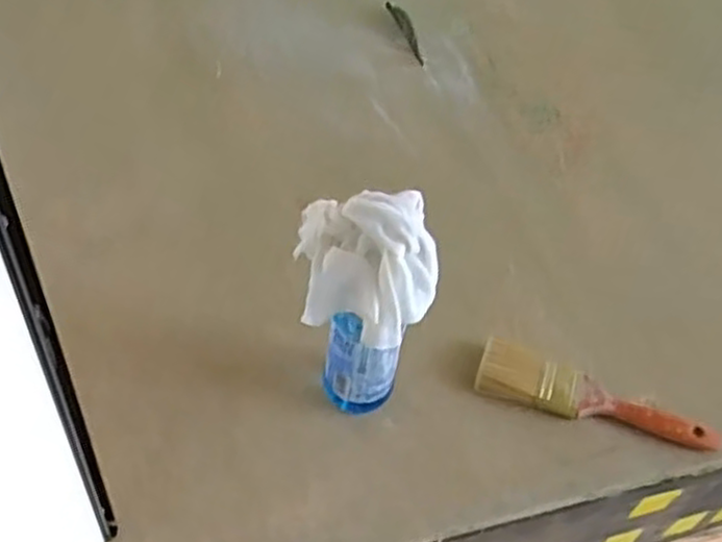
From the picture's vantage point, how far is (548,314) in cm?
78.5

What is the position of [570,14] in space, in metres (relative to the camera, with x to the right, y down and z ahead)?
(0.288, -0.353, 1.102)

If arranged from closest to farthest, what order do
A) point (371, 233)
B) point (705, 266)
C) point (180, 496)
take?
1. point (371, 233)
2. point (180, 496)
3. point (705, 266)

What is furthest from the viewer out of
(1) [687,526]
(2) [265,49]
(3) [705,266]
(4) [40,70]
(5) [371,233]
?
(1) [687,526]

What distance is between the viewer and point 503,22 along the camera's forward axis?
109.0cm

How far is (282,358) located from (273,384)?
28 millimetres

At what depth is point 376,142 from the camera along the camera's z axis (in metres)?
0.928

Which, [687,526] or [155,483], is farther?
[687,526]

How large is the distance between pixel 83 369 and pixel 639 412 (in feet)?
1.617

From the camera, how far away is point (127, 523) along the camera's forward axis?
63.2 centimetres

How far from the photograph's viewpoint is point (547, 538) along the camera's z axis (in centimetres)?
109.5

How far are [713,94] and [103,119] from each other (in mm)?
766

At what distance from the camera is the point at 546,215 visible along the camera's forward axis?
877 mm

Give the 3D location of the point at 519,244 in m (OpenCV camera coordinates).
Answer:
(0.167, -0.028, 0.846)

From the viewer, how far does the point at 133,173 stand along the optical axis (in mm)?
854

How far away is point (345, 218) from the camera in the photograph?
0.557 m

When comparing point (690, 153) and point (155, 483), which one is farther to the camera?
point (690, 153)

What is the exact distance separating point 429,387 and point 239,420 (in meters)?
0.174

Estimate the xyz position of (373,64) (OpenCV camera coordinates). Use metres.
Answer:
(0.016, -0.266, 1.031)

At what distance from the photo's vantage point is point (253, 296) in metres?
0.771

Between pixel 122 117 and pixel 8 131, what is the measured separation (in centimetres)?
12.3

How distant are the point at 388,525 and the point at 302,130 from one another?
47.5cm
